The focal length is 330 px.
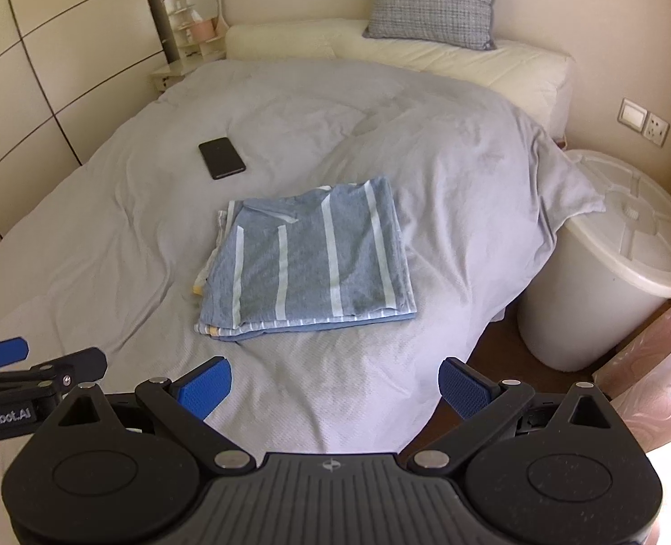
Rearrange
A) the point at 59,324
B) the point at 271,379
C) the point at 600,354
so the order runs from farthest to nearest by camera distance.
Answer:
the point at 600,354 > the point at 59,324 > the point at 271,379

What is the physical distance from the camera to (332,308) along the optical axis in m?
0.447

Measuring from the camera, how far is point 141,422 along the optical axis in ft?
0.258

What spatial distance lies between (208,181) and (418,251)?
44.8cm

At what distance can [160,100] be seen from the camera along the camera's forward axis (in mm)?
1126

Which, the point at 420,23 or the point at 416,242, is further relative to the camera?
the point at 420,23

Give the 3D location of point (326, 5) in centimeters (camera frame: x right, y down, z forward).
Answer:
(-3.8, -102.3, 98.8)

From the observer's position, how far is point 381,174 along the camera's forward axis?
0.586 meters

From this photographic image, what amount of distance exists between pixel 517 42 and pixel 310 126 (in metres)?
0.632

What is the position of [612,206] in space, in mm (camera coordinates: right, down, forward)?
(629, -159, 564)

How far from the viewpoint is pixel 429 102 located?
0.687 meters

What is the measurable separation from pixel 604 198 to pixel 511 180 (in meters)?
0.268

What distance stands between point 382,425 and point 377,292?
0.597 feet

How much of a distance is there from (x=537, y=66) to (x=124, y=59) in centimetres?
219.3

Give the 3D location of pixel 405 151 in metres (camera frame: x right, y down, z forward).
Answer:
(0.130, -0.225, 0.590)

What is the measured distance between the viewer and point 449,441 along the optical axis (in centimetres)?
6.2

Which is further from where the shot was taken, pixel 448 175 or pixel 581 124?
pixel 581 124

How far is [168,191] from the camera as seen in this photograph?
2.187 feet

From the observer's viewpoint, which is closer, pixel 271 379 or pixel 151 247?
pixel 271 379

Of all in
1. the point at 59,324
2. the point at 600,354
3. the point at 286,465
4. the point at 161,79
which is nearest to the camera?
the point at 286,465

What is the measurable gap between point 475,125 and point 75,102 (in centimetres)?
216.4

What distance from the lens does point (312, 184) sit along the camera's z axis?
0.656m

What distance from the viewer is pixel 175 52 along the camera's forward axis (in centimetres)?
167.6
